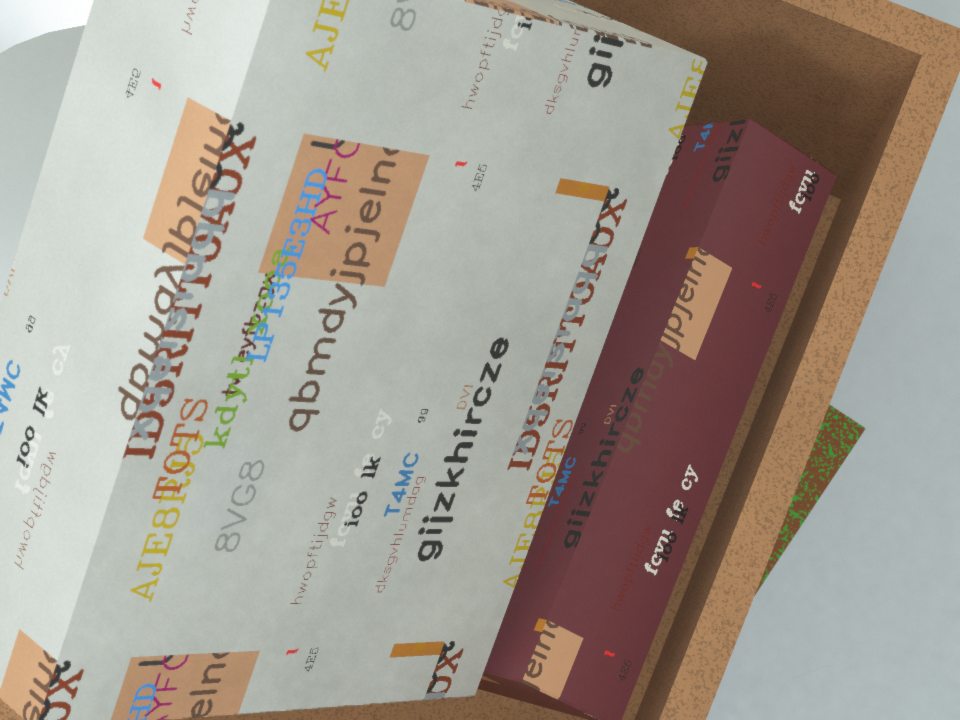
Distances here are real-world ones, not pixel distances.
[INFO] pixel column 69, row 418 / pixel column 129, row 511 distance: 3 centimeters.
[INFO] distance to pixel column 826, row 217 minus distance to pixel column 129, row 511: 30 centimeters.
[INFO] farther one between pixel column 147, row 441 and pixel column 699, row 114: Pixel column 699, row 114.
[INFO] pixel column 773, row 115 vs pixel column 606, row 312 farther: Pixel column 773, row 115.
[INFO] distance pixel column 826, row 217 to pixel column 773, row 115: 7 centimeters.
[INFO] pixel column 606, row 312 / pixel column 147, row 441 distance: 16 centimeters.
